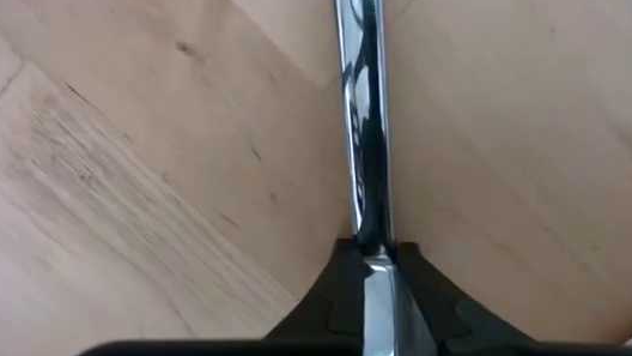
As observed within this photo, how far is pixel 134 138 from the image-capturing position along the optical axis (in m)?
0.093

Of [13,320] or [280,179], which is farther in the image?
[13,320]

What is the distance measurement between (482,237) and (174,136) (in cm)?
7.8

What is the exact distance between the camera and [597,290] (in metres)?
0.095

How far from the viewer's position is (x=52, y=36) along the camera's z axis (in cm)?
8.7

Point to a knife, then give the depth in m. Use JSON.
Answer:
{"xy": [362, 118], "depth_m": 0.085}

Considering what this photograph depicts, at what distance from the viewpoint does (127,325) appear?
0.365 feet

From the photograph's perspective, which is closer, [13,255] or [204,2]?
[204,2]

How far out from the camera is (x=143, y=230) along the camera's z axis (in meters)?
0.101

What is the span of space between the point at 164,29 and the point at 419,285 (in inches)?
2.96

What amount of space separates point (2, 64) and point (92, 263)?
0.051m

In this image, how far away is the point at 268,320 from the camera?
107 mm

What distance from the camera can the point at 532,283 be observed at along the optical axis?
0.316ft

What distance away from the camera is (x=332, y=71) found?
0.277 feet

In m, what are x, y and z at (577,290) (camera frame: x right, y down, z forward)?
(0.069, 0.029, 0.096)

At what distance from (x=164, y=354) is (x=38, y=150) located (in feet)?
0.274

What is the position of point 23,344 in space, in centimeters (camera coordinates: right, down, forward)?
(-8.6, 4.9, 11.6)
